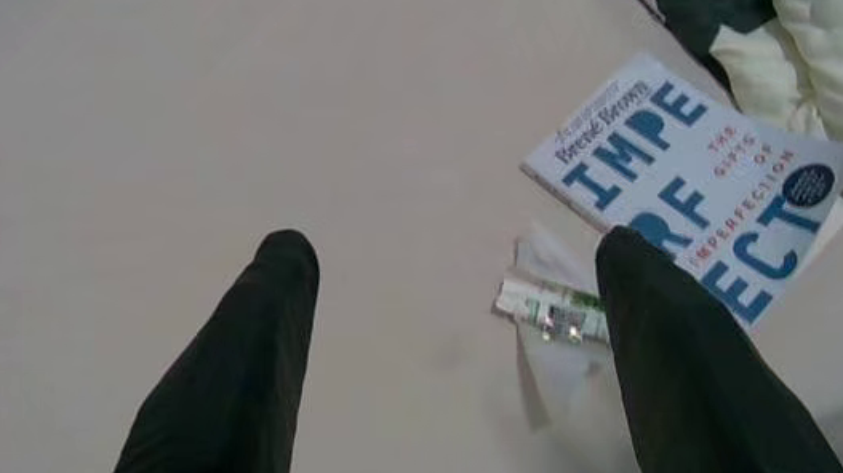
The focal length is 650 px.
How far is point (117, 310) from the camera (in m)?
0.421
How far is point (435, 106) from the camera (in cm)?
53.5
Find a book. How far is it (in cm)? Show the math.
Location: (723, 189)
Edge pixels: (591, 99), (812, 244)
Size in pixels = √((812 - 591)² + (244 - 99)²) = 264 px
True size ≈ 18.0 cm
Depth = focal length × true size / size in pixels = 650 × 18.0 / 264 = 44.3 cm
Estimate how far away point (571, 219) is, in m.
0.450
